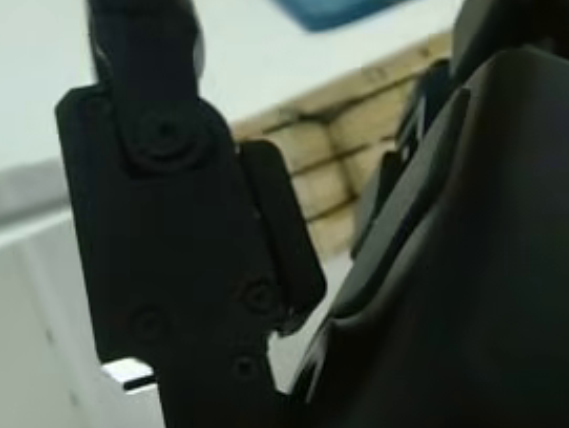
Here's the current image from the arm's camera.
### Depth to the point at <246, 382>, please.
It's roughly 7.4 cm from the lens.

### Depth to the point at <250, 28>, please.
It's roughly 35.3 cm from the lens.

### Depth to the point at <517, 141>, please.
It's roughly 6.6 cm from the lens.

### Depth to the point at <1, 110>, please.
It's roughly 34.4 cm from the lens.

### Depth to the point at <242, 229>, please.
It's roughly 7.8 cm from the lens.

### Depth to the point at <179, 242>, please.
It's roughly 7.7 cm from the lens.

